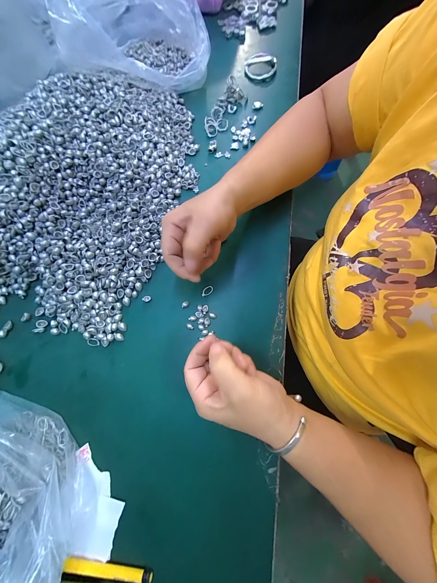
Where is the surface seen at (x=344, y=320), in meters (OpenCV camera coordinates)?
(0.121, 0.028, 0.202)

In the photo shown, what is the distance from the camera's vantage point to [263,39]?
40.8 centimetres

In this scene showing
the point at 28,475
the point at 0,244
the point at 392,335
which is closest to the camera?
the point at 392,335

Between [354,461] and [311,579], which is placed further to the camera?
[311,579]

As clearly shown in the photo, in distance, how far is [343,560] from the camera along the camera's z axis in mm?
783

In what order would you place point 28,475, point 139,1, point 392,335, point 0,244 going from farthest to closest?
point 139,1
point 0,244
point 28,475
point 392,335

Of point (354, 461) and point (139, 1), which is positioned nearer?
point (354, 461)

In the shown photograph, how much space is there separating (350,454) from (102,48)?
0.605 meters

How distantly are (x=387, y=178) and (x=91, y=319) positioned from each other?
0.364 meters

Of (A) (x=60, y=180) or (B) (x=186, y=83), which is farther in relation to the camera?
(B) (x=186, y=83)

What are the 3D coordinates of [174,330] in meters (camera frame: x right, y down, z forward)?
(-0.058, 0.052, 0.279)

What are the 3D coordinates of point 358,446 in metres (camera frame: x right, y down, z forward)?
(0.127, 0.140, 0.191)

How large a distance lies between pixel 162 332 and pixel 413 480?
282 millimetres

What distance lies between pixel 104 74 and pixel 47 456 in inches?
21.06

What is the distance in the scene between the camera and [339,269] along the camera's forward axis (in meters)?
0.222

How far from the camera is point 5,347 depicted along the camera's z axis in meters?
0.280

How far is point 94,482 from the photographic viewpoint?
0.232 metres

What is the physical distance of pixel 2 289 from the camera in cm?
29.9

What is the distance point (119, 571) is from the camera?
0.685 ft

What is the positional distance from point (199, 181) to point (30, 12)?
44.3 cm

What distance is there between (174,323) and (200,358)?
86 mm

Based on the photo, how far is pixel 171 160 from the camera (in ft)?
1.110

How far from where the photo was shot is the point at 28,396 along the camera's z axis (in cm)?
26.0
